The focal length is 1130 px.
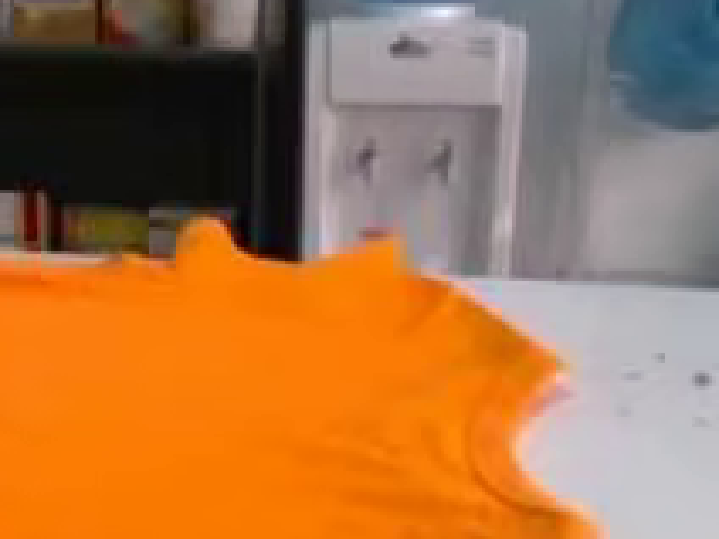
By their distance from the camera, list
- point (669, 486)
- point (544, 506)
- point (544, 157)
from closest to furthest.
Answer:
point (544, 506) → point (669, 486) → point (544, 157)

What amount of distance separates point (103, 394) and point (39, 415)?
3.4cm

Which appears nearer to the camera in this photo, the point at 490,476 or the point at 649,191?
the point at 490,476

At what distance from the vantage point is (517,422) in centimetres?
48.3

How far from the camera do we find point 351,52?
1.565 metres

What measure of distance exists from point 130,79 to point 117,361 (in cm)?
148.8

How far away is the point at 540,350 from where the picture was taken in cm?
53.7

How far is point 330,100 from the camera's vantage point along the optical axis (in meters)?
1.585

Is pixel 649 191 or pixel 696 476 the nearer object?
pixel 696 476

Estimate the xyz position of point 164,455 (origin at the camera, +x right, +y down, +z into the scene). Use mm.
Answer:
(-78, 74, 436)

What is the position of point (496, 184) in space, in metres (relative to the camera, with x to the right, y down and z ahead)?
(0.181, -0.114, 1.614)

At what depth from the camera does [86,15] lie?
185.1 centimetres

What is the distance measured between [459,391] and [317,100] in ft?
3.668

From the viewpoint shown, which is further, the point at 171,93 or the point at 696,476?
the point at 171,93

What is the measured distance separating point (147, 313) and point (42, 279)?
80 mm

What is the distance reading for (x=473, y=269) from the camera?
5.482ft

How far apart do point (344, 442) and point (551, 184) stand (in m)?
1.422

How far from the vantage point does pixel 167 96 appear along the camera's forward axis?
1.950 metres

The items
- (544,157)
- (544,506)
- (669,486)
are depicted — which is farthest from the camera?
(544,157)

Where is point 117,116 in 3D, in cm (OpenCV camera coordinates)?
(-43.3, -26.9, 196.7)

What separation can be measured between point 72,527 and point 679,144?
5.517 feet

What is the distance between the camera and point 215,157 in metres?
1.970

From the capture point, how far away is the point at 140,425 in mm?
464
